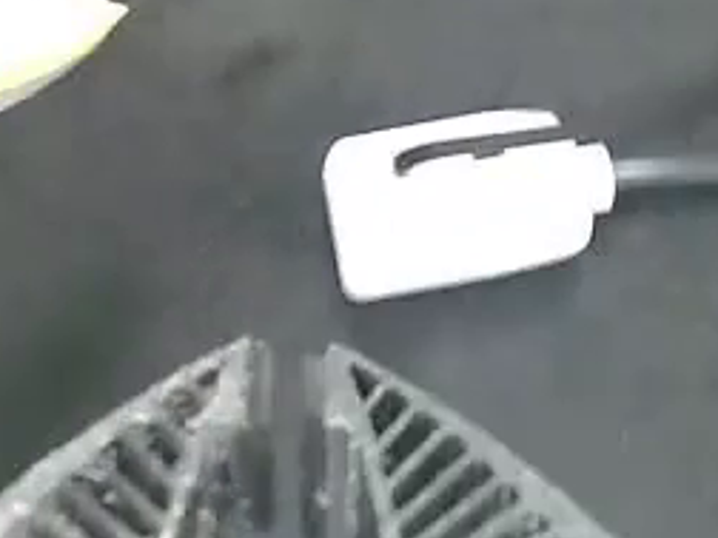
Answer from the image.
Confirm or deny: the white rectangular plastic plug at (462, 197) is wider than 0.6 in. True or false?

true

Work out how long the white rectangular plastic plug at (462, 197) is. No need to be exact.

2 in

